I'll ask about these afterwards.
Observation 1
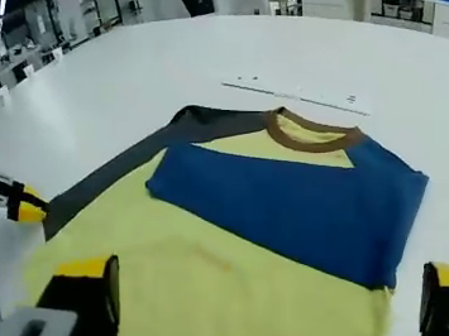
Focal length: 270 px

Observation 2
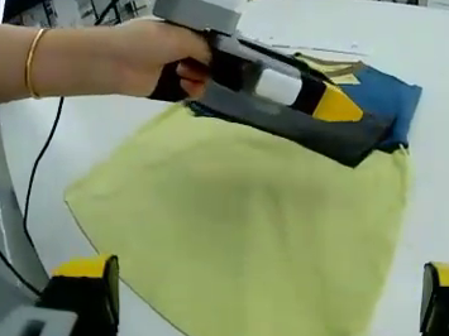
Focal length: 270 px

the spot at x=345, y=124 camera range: 278 mm
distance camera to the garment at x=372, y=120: 268 mm
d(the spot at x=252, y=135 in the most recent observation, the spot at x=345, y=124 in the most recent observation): 110 mm
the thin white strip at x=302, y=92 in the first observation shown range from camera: 437 mm
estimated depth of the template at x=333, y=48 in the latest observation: 457 mm
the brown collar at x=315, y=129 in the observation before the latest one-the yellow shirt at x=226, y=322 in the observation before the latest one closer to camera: The yellow shirt
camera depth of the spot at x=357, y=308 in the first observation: 175 mm
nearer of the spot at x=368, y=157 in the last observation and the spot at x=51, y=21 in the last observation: The spot at x=368, y=157 in the last observation
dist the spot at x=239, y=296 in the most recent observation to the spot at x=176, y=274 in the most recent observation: 56 mm
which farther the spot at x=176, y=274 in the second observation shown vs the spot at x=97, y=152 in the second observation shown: The spot at x=97, y=152 in the second observation shown
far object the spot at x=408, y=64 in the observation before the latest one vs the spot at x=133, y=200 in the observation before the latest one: The spot at x=408, y=64 in the observation before the latest one
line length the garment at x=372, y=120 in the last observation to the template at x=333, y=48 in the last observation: 268 mm
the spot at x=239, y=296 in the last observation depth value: 180 mm
